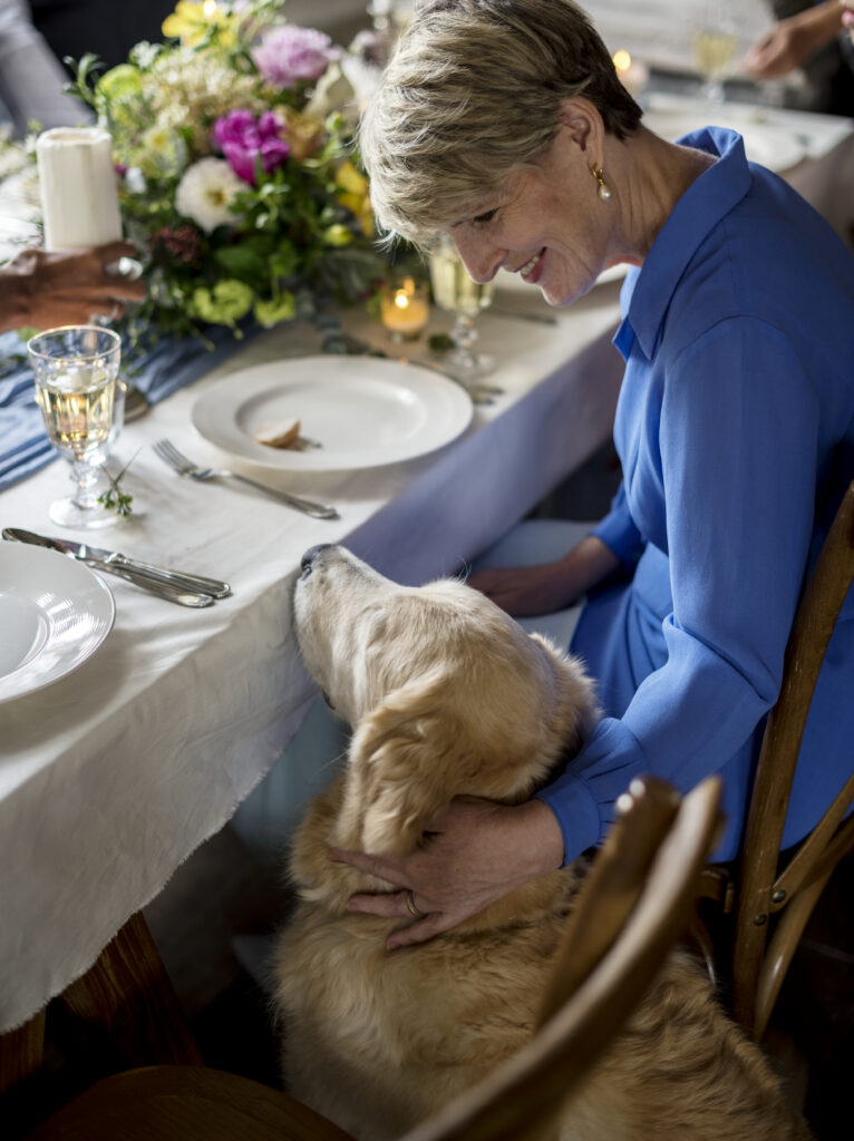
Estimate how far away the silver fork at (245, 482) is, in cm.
137.0
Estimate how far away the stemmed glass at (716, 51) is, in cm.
264.5
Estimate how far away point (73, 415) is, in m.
1.258
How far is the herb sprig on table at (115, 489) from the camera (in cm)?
127.8
